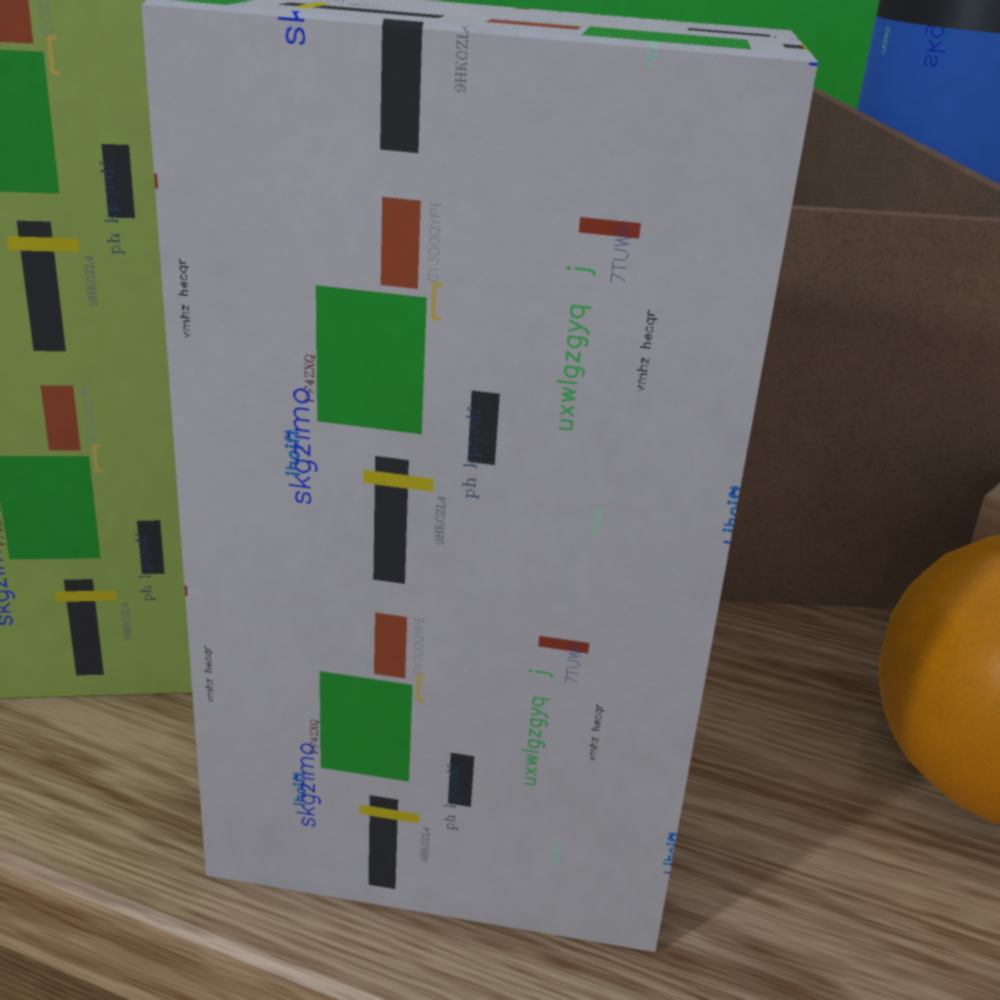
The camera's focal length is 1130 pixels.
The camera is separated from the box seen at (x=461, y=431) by 18.2 cm.
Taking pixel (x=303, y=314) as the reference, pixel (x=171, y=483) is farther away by 8.6 cm.
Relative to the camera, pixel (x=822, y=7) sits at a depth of 117.8 cm.
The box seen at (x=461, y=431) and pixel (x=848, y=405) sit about 17.3 cm from each other.
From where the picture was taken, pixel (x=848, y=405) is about 31.9 cm away.
